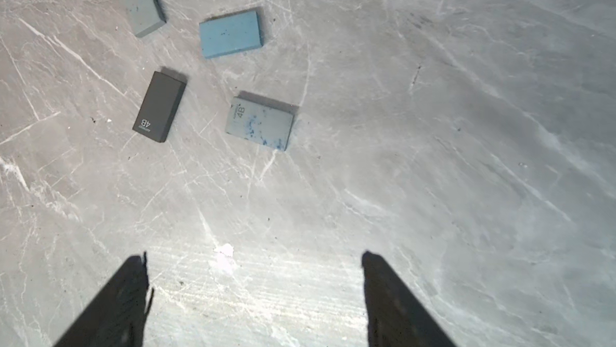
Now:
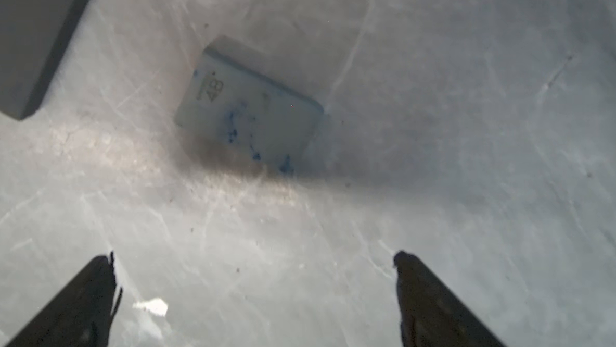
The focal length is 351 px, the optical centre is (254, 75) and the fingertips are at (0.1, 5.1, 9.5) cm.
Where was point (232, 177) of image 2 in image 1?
[257, 161]
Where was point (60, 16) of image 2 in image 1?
[174, 93]
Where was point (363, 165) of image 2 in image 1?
[325, 144]
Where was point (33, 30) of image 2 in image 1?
[164, 100]
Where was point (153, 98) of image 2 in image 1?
[215, 125]
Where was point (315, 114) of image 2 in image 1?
[291, 118]
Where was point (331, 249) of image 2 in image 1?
[319, 198]
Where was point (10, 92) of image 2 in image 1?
[155, 129]
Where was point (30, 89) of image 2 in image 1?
[163, 127]
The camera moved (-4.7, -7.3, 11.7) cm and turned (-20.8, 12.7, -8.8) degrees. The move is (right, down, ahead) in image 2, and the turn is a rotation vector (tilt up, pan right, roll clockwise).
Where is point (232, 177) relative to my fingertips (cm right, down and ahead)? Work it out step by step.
In image 1: (257, 161)
Lens distortion: small
With the camera's turn undone = (257, 161) rotated by (20.8, -12.7, 8.8) degrees = (175, 26)
Shift in y = 26 - 177 = -151 px
Pixels from centre = 26 - 75 = -49 px
Depth = (focal length × move down - pixels from centre × move ahead) / shift = (351 × (-7.3) - (-49) × 11.7) / (-151) = (-2562.3 - (-573.3)) / (-151) = -1989 / (-151) = 13.2 cm
Right of the camera ≈ -0.8 cm
Down from the camera ≈ 3.6 cm
From the fingertips = (right, down, depth) - fingertips = (-0.8, 3.6, 13.2) - (0.1, 5.1, 9.5) = (-0.9, -1.5, 3.7) cm
Between the fingers? no
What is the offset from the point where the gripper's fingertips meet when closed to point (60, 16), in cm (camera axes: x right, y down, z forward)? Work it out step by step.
In image 1: (174, 93)
Lens distortion: small
With the camera's turn undone = (174, 93) rotated by (20.8, -12.7, 8.8) degrees = (87, -64)
Shift in y = -64 - 16 = -80 px
Pixels from centre = -64 - 75 = -139 px
Depth = (focal length × move down - pixels from centre × move ahead) / shift = (351 × (-7.3) - (-139) × 11.7) / (-80) = (-2562.3 - (-1626.3)) / (-80) = -936 / (-80) = 11.7 cm
Right of the camera ≈ -6.5 cm
Down from the camera ≈ -1.8 cm
From the fingertips = (right, down, depth) - fingertips = (-6.5, -1.8, 11.7) - (0.1, 5.1, 9.5) = (-6.6, -6.9, 2.2) cm
Between the fingers? no
